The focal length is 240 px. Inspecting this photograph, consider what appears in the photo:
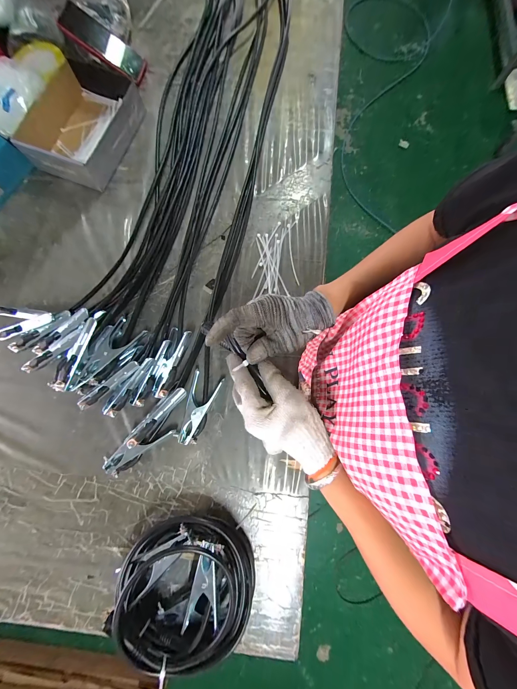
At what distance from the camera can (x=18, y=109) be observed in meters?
0.516

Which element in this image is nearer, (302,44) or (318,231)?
(318,231)

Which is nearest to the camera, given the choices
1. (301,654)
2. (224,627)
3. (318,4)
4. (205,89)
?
(224,627)

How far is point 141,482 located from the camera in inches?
17.40

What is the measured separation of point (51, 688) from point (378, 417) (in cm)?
153.7

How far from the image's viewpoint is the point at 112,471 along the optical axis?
16.80 inches

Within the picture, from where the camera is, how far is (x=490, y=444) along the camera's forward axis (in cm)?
14.0

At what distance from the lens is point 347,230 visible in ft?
4.513

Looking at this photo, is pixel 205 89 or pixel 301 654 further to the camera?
pixel 301 654

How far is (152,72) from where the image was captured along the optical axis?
64.3 cm

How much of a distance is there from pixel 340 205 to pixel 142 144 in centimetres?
117.1

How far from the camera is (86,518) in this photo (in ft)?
1.403

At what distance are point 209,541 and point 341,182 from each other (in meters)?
1.759

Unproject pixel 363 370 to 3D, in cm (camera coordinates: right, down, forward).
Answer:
(10.0, 2.5, 23.0)

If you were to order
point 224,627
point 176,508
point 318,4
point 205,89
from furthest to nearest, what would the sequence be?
1. point 318,4
2. point 205,89
3. point 176,508
4. point 224,627

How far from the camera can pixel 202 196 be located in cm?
56.9

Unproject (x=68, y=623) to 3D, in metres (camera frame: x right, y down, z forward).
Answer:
(-0.311, 0.456, 0.393)

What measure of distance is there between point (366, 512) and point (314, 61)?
0.985 metres

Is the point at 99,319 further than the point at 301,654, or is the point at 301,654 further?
the point at 301,654

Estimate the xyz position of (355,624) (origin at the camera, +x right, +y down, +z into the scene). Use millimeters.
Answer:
(445, 1283, 1087)

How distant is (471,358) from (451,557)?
0.420 ft

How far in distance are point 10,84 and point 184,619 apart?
3.434ft

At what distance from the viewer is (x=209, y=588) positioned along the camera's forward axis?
13.97 inches
